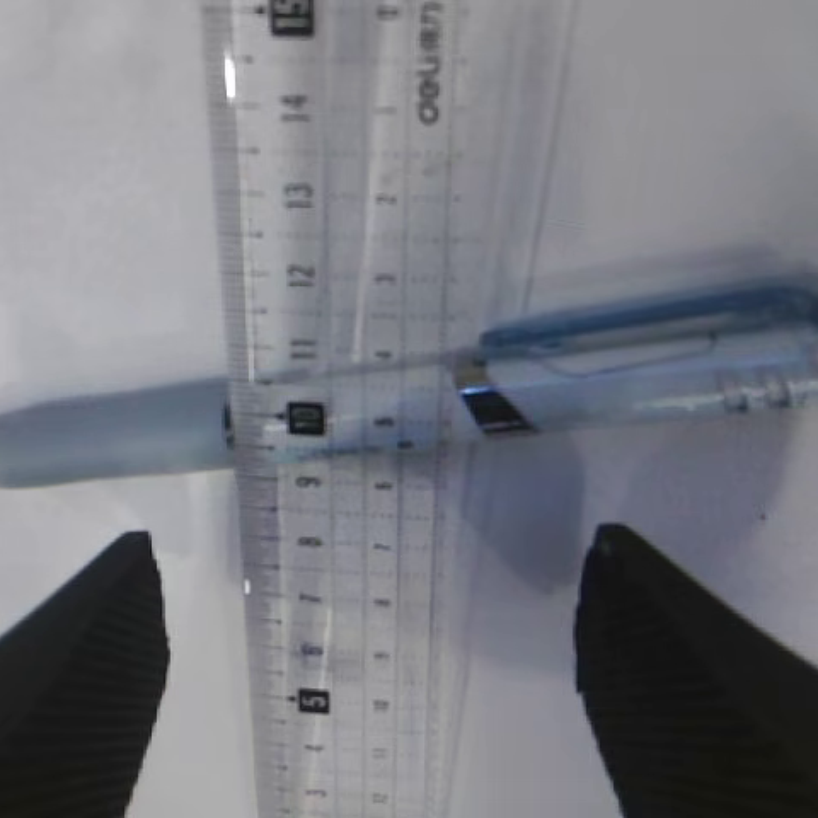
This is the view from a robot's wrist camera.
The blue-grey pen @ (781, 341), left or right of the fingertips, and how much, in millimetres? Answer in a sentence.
Measured sideways from the fingers, the position of the blue-grey pen @ (781, 341) is 52 mm to the right.

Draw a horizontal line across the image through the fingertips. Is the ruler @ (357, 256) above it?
Yes.

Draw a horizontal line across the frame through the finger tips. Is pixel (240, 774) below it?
Yes.

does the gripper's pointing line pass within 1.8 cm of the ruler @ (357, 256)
no

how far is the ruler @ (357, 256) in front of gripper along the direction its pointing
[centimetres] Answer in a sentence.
The gripper's remaining advance to be level with the ruler @ (357, 256) is 0.8 cm.

